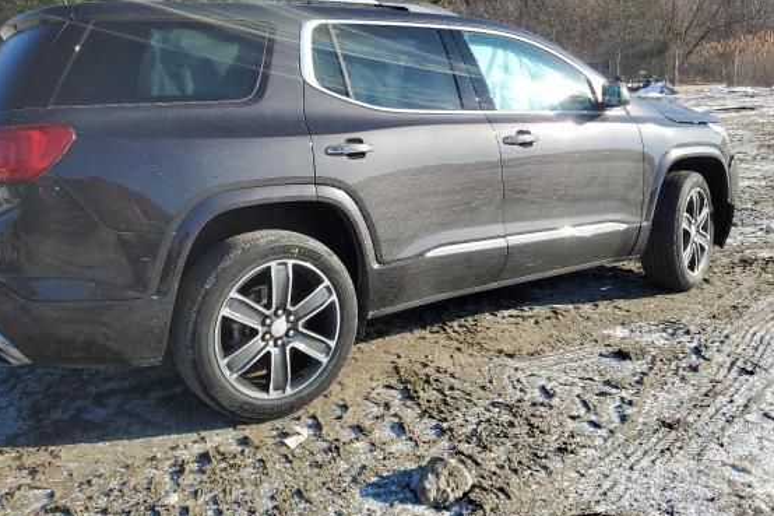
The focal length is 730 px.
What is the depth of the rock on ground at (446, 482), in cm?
256.2
